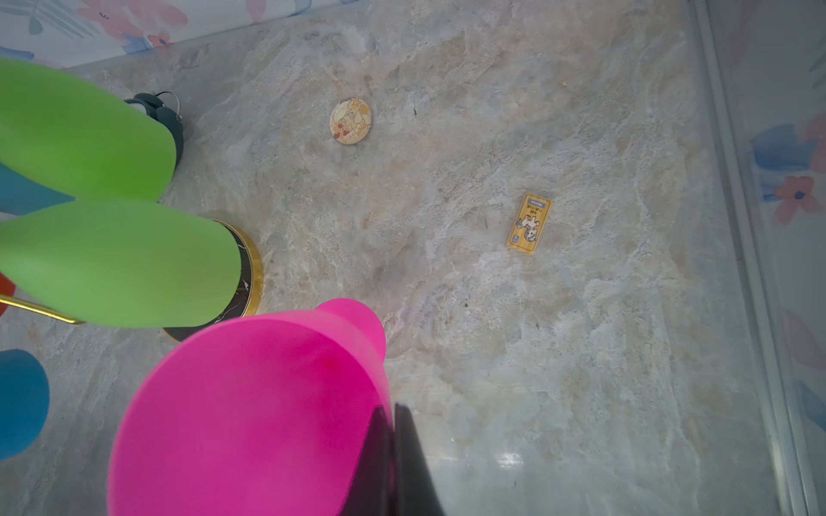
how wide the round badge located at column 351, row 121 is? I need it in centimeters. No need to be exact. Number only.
6
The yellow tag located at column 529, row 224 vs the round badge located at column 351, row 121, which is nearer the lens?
yellow tag
